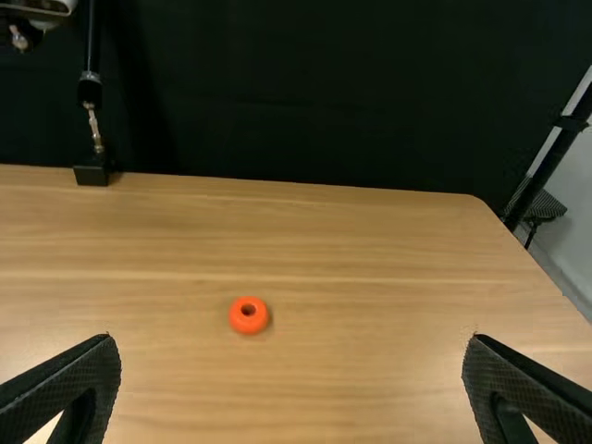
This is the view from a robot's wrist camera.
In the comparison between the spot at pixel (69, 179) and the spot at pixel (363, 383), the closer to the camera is the spot at pixel (363, 383).
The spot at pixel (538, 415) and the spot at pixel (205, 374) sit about 33.0 centimetres from each other.
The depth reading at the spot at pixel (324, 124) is 71.4 centimetres.
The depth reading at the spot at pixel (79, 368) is 7.9 centimetres.
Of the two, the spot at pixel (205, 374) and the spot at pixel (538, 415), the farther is the spot at pixel (205, 374).
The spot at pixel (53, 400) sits 7.1 centimetres from the camera.
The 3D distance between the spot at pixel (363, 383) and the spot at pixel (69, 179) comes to 52.8 centimetres.
